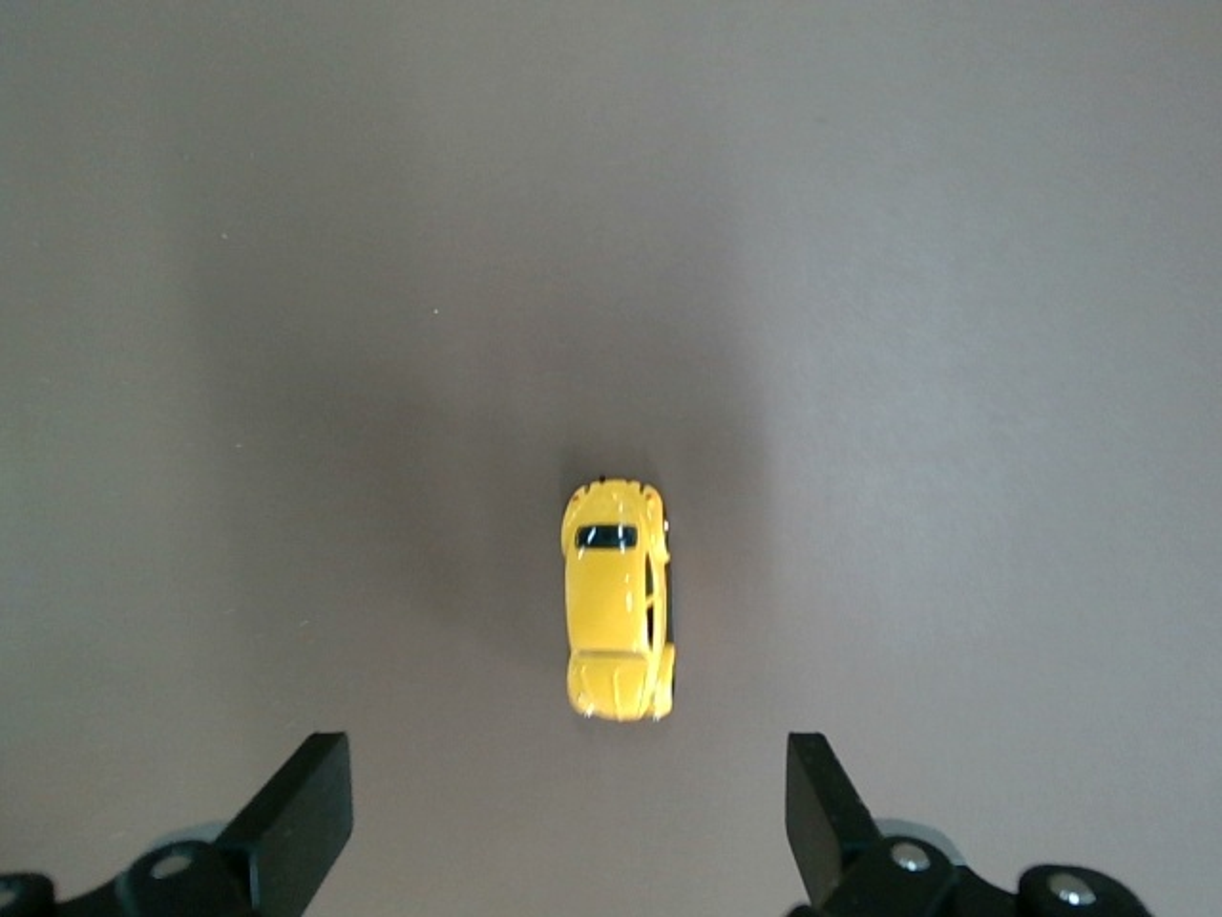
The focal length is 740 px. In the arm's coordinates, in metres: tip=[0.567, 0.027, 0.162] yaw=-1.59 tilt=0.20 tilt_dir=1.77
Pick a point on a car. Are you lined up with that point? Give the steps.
Car: pixel (619, 623)
Going straight down, the gripper lands at: (666, 562)
Gap right in the image ≈ -0.017 m
Gap up in the image ≈ -0.019 m
Image right, in the arm's axes = (cos(yaw), sin(yaw)) = (cos(-1.59), sin(-1.59)) = (-0.019, -1.000)
Image up, in the arm's axes = (-sin(yaw), cos(yaw)) = (1.000, -0.019)
Move = gap right × image right + gap up × image up = -0.017 × (-0.019, -1.000) + (-0.019) × (1.000, -0.019) = (-0.019, 0.017) m
Target = tip + move = (0.567, 0.027) + (-0.019, 0.017) = (0.548, 0.044) m
Length of the move = √((-0.019)² + 0.017²) = 0.025 m
Lined up (within 0.02 m)? 0.025 ≥ 0.02, so no
